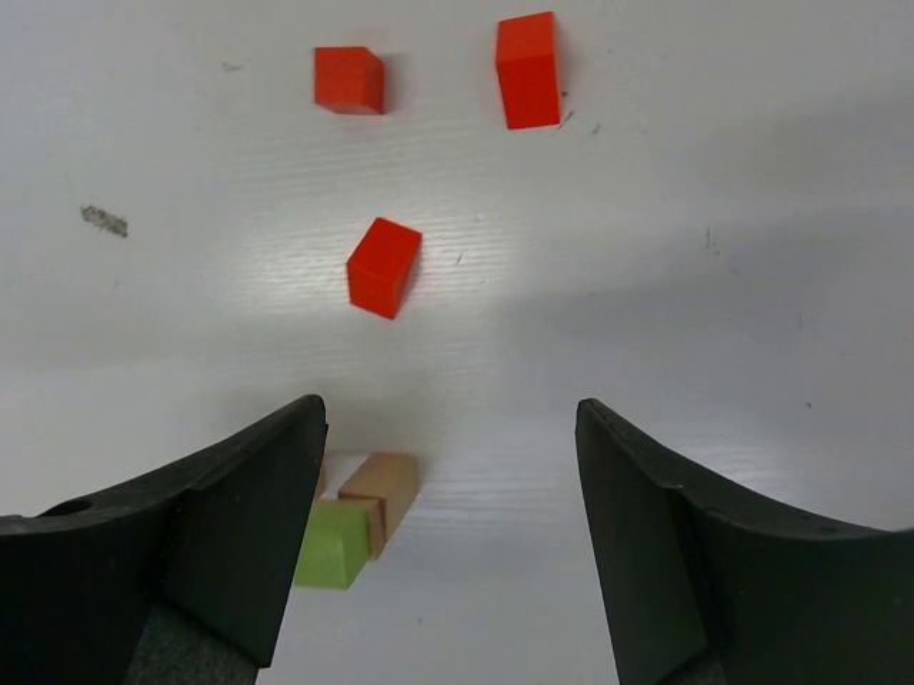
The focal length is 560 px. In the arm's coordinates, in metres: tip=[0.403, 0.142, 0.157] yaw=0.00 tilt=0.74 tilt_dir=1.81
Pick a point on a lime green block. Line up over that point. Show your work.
Lime green block: at (334, 552)
Going straight down, the gripper lands at: (519, 335)
Offset right in the picture ≈ -0.060 m
Offset up in the picture ≈ -0.077 m
Picture right, in the arm's axes = (cos(yaw), sin(yaw)) = (cos(0.00), sin(0.00)) = (1.000, 0.000)
Picture up, in the arm's axes = (-sin(yaw), cos(yaw)) = (0.000, 1.000)
Move = offset right × picture right + offset up × picture up = -0.060 × (1.000, 0.000) + (-0.077) × (0.000, 1.000) = (-0.060, -0.077) m
Target = tip + move = (0.403, 0.142) + (-0.060, -0.077) = (0.343, 0.065) m
Distance to move = √((-0.060)² + (-0.077)²) = 0.098 m
Lined up already (within 0.02 m)? 0.098 ≥ 0.02, so no
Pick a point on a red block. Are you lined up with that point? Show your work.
Red block: at (524, 50)
Going straight down, the gripper lands at: (519, 335)
Offset right in the picture ≈ 0.005 m
Offset up in the picture ≈ 0.125 m
Picture right, in the arm's axes = (cos(yaw), sin(yaw)) = (cos(0.00), sin(0.00)) = (1.000, 0.000)
Picture up, in the arm's axes = (-sin(yaw), cos(yaw)) = (0.000, 1.000)
Move = offset right × picture right + offset up × picture up = 0.005 × (1.000, 0.000) + 0.125 × (0.000, 1.000) = (0.005, 0.125) m
Target = tip + move = (0.403, 0.142) + (0.005, 0.125) = (0.408, 0.267) m
Distance to move = √(0.005² + 0.125²) = 0.125 m
Lined up (within 0.02 m)? 0.125 ≥ 0.02, so no
